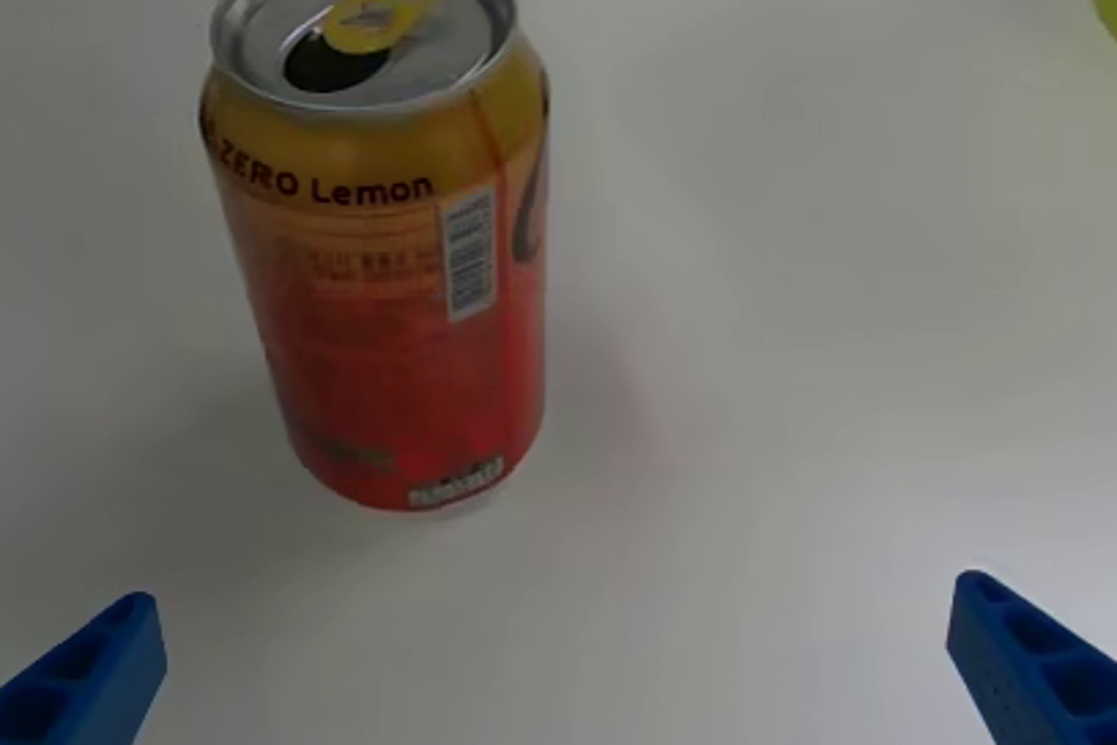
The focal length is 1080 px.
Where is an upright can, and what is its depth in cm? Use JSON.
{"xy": [381, 228], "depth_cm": 18.8}
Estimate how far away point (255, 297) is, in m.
0.22
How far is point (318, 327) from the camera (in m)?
0.21
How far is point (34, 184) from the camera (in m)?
0.34
